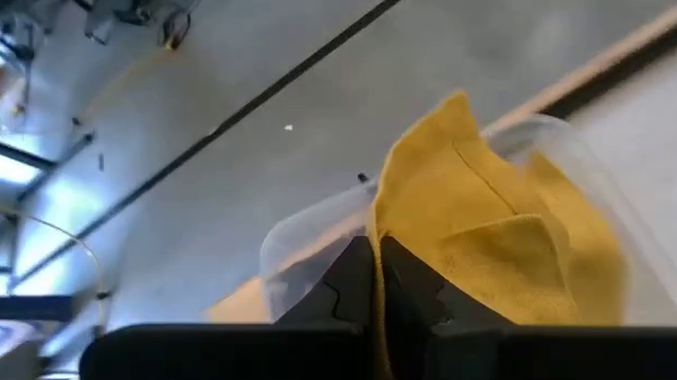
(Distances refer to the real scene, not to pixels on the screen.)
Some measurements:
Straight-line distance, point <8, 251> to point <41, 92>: 148.9 centimetres.
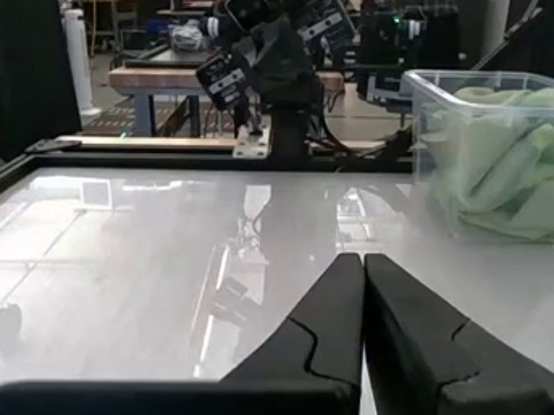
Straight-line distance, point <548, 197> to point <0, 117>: 355.6 centimetres.
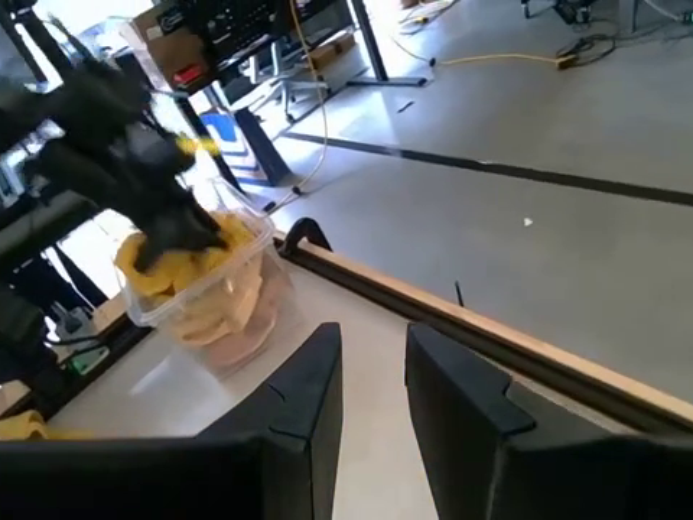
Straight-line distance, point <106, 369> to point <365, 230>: 156.1 centimetres.
